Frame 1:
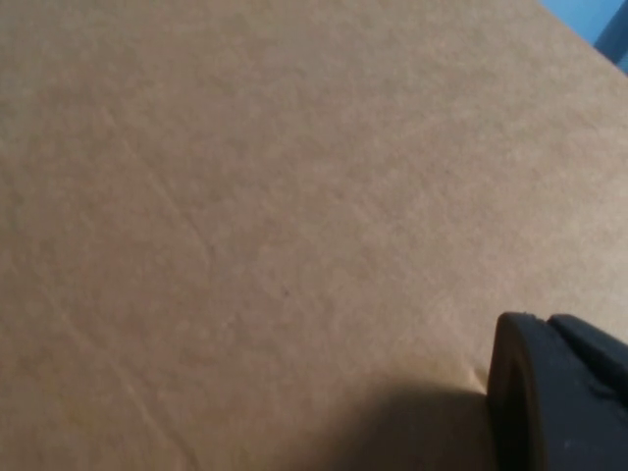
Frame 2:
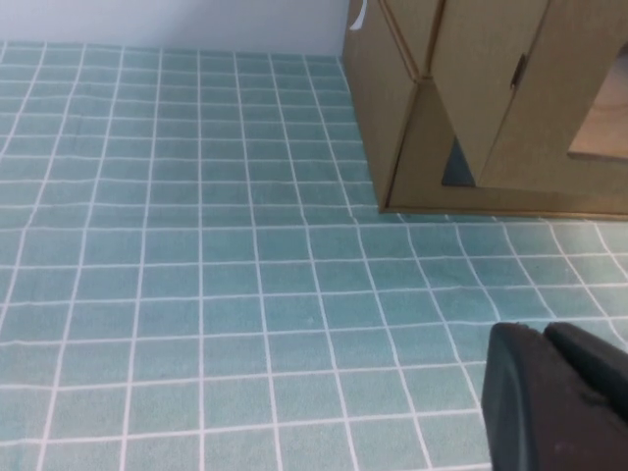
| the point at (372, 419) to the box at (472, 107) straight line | 16.5cm |
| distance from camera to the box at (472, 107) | 28.9cm |
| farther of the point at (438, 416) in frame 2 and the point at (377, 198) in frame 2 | The point at (377, 198) in frame 2 |
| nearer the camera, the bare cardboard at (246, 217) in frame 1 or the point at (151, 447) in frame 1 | The point at (151, 447) in frame 1 |
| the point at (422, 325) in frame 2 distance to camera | 36.1cm |
